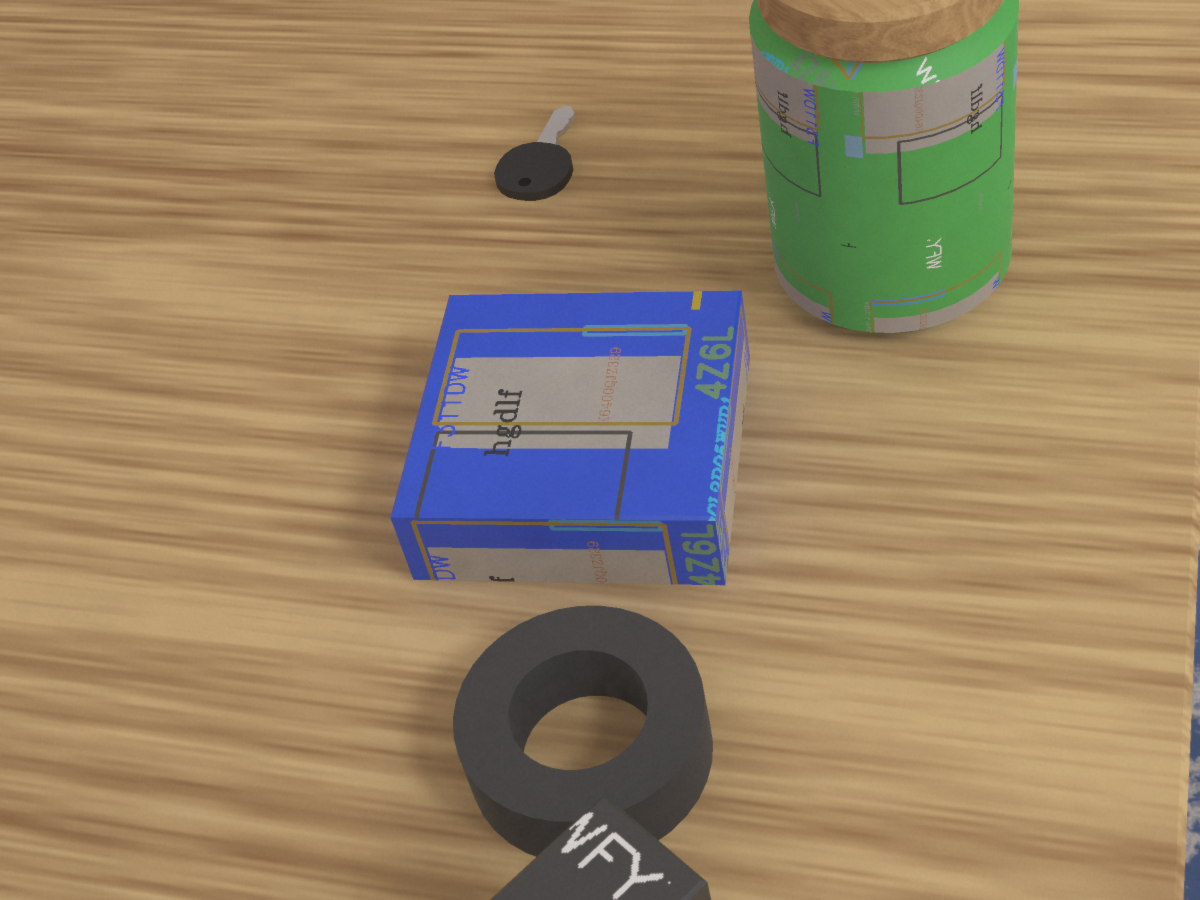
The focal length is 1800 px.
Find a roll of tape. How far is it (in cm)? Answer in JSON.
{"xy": [560, 675], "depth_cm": 42.3}
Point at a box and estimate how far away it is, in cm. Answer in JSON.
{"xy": [578, 440], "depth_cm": 45.0}
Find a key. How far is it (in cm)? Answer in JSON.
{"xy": [538, 163], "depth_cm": 56.2}
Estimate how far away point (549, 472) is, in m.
0.444
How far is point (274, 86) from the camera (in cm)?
61.6
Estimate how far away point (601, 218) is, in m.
0.546
